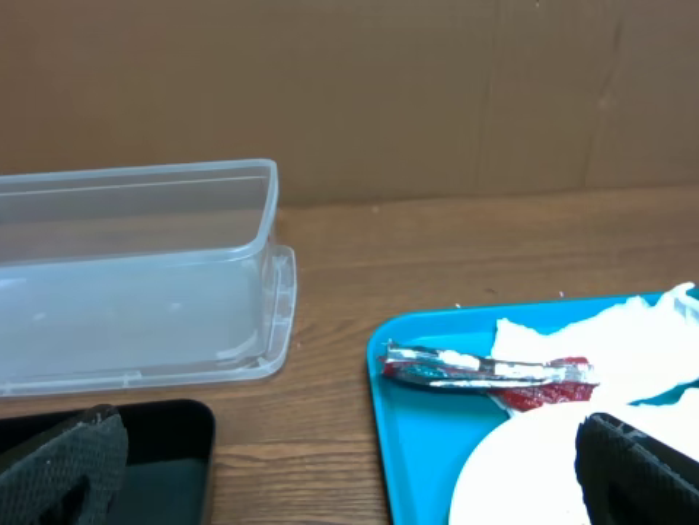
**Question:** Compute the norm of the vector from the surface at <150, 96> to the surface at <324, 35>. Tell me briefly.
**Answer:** Between the surface at <150, 96> and the surface at <324, 35>, the distance is 20.6 centimetres.

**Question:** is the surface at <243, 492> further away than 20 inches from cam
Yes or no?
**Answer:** No.

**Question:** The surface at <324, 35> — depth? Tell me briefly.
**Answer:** Relative to the camera, the surface at <324, 35> sits at a depth of 51.0 centimetres.

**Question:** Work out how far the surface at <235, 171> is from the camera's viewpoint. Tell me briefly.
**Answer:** The depth of the surface at <235, 171> is 44.0 centimetres.

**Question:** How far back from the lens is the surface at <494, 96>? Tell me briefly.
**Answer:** From the lens, the surface at <494, 96> is about 55.3 centimetres away.

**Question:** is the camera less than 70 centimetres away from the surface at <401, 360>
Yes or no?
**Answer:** Yes.

